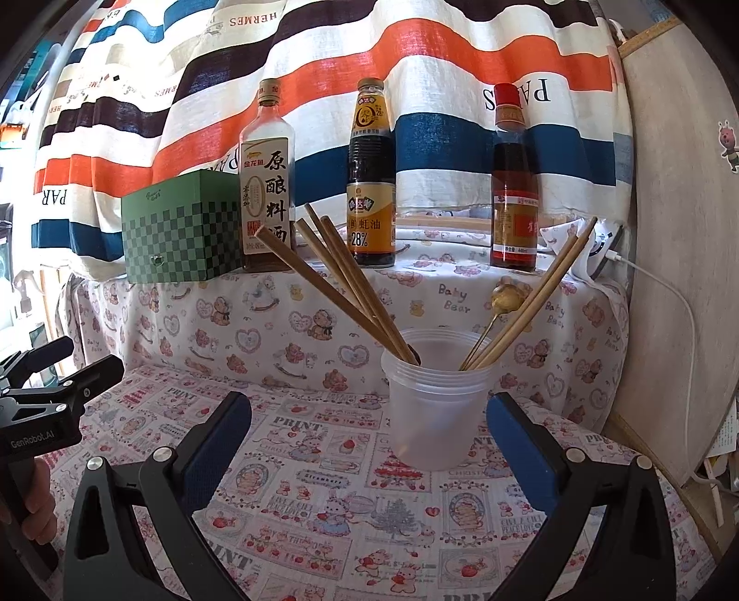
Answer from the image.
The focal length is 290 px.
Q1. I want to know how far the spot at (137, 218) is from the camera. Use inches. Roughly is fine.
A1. 11 in, roughly.

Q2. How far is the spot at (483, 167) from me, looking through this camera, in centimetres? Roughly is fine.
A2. About 30 cm.

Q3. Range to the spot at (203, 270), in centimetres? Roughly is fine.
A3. 29 cm from the camera.

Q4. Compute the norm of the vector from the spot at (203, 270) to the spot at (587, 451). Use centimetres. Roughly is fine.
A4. Somewhere around 47 cm.

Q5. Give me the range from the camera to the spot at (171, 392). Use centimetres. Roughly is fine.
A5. The spot at (171, 392) sits about 30 cm away.

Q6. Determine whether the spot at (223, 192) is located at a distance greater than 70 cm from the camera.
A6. no

